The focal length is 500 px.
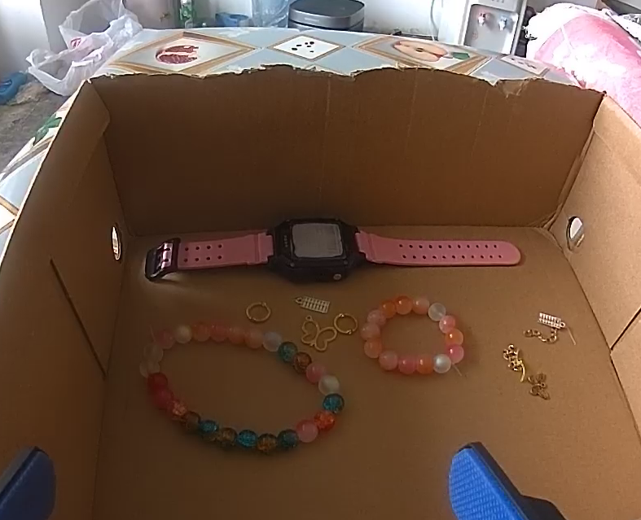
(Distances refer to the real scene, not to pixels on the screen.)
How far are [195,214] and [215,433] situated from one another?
13.6cm

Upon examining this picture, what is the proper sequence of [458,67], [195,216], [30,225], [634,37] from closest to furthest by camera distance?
1. [30,225]
2. [195,216]
3. [458,67]
4. [634,37]

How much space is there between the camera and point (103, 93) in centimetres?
22.9

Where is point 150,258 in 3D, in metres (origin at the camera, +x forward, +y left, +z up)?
(0.286, 0.100, 0.002)

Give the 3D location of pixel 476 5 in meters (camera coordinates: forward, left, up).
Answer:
(1.732, -0.632, 1.008)

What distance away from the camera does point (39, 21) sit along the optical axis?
1.434m

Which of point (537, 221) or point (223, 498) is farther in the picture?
point (537, 221)

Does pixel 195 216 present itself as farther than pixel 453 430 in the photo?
Yes

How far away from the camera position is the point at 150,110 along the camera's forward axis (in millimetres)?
242

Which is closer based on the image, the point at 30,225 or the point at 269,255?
the point at 30,225

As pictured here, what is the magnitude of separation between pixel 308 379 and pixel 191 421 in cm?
6.1

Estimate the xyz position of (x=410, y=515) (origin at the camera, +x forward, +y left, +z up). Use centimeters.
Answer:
(19.8, -4.3, -11.0)

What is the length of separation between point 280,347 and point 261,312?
29 millimetres

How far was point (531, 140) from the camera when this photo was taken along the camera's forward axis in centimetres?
28.7

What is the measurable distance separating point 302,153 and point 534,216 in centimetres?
17.3

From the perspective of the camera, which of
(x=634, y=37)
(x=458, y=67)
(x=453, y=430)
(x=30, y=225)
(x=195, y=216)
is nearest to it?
(x=30, y=225)

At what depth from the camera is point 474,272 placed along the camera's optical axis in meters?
0.304

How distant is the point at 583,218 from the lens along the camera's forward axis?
301mm

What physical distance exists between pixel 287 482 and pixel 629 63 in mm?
744

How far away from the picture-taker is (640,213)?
24.1 centimetres

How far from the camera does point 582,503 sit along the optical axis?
20.5cm

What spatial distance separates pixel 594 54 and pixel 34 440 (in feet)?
2.734

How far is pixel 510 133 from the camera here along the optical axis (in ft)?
0.924
